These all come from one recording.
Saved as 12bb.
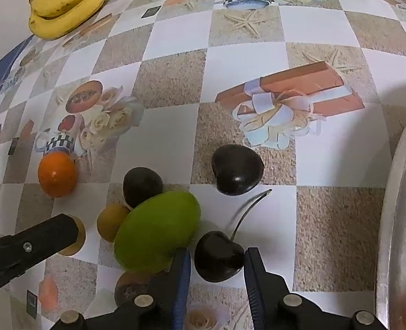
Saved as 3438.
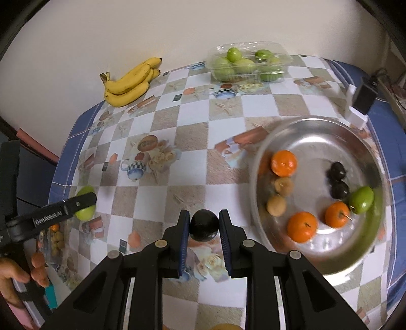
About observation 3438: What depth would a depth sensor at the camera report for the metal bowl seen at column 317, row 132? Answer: 7.7 inches
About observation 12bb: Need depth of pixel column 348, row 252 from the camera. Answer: 4.5 inches
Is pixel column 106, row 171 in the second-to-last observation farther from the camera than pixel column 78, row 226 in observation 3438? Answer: No
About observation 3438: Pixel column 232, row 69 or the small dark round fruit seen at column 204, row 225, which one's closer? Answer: The small dark round fruit seen at column 204, row 225
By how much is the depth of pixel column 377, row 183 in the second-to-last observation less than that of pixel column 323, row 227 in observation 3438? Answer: 1.5 inches
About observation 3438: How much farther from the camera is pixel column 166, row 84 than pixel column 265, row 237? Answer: 9.0 inches
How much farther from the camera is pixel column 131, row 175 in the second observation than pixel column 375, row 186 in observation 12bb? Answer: 6.8 inches
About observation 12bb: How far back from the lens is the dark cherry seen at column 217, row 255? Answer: 4.5 inches
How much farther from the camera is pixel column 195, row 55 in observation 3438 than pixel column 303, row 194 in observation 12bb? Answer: 9.2 inches
